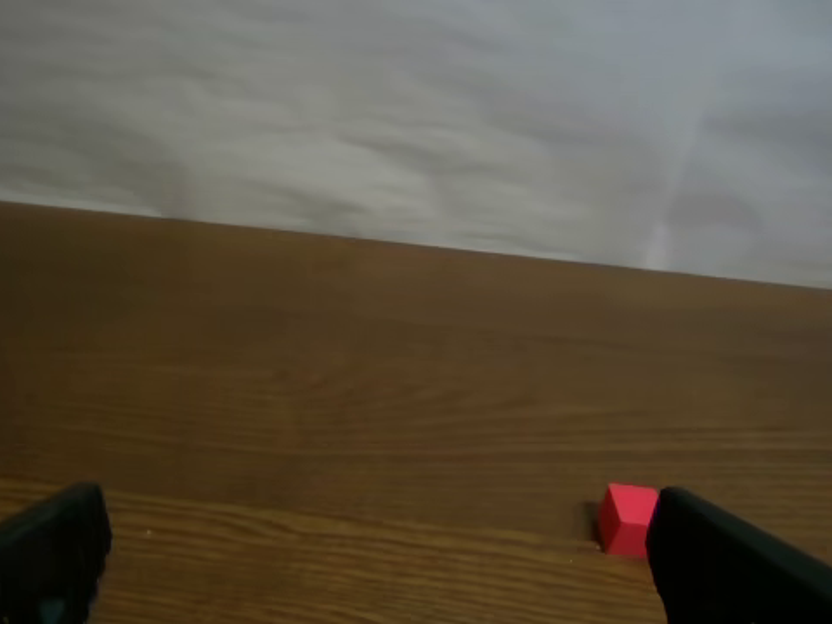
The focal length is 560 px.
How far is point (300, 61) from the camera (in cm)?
56.7
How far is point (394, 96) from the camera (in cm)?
57.8
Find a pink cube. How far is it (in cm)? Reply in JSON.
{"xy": [628, 508], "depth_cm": 29.6}
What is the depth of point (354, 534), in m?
0.300
